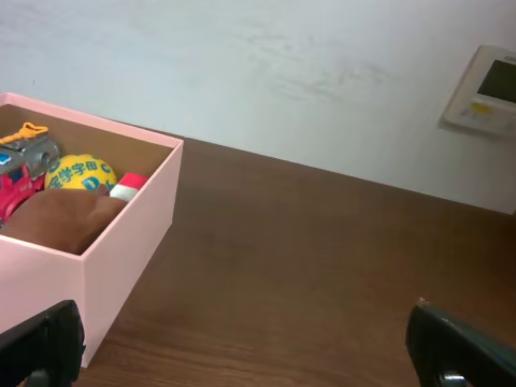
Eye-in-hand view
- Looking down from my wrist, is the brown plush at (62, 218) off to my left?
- Yes
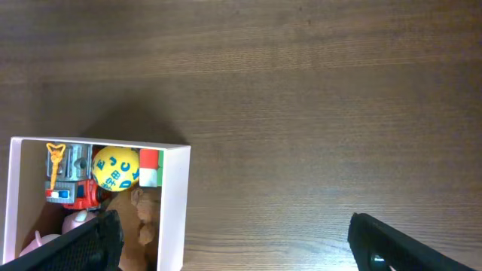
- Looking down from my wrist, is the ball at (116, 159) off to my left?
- Yes
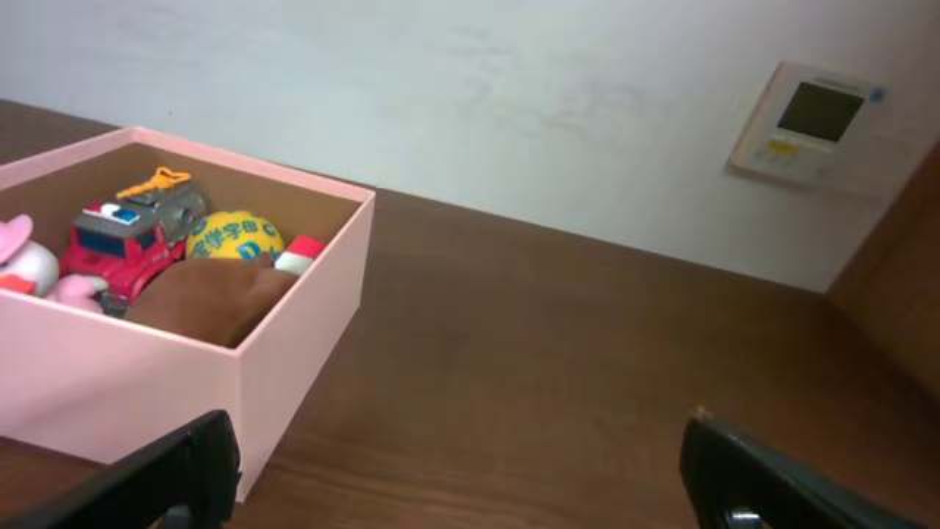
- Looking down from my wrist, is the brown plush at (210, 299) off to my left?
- Yes
